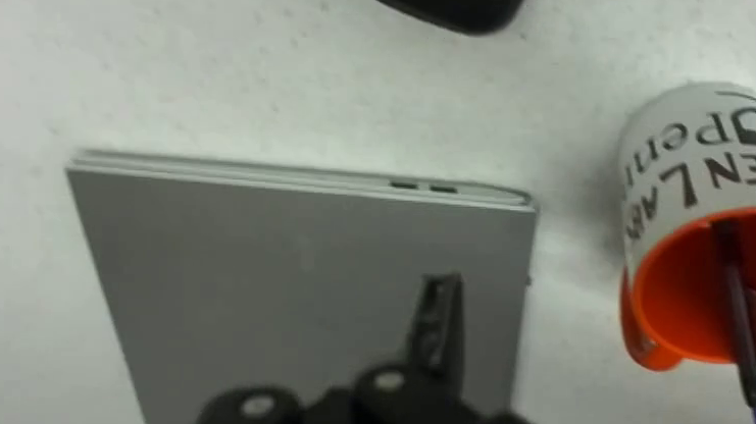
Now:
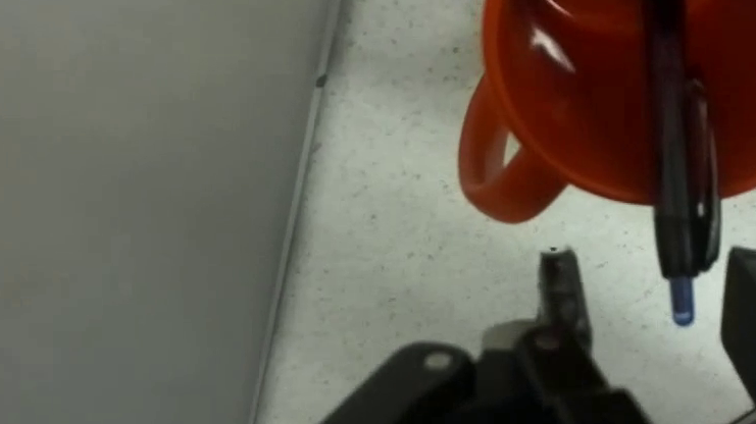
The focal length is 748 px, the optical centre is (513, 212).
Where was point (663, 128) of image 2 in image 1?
[738, 325]
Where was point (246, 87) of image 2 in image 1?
[486, 292]
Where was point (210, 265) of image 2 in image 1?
[470, 389]
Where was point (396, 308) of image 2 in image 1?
[588, 395]
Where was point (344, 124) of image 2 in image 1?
[541, 294]
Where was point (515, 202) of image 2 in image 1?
[662, 364]
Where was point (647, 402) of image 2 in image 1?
out of view
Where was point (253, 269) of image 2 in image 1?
[496, 388]
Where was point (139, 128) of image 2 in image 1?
hidden
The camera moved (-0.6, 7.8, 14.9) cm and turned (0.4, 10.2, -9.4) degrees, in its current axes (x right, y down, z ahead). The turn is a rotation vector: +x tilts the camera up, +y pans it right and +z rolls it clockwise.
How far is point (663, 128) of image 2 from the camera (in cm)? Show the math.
Match in image 1: (738, 325)
Lens distortion: small
Without the rotation = (738, 325) rotated by (-0.4, -10.2, 9.4) degrees = (579, 350)
Disparity in y = 350 - 128 = 222 px
Pixels from centre = 350 - 212 = 138 px
Depth = (focal length * move down - pixels from centre * move ahead) / disparity = (748 * 7.8 - 138 * 14.9) / 222 = (5834.4 - 2056.2) / 222 = 3778.2 / 222 = 17.0 cm
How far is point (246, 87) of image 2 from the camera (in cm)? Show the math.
Match in image 1: (486, 292)
Lens distortion: small
Without the rotation = (486, 292) rotated by (-0.4, -10.2, 9.4) degrees = (337, 283)
Disparity in y = 283 - 87 = 196 px
Pixels from centre = 283 - 212 = 71 px
Depth = (focal length * move down - pixels from centre * move ahead) / disparity = (748 * 7.8 - 71 * 14.9) / 196 = (5834.4 - 1057.9) / 196 = 4776.5 / 196 = 24.4 cm
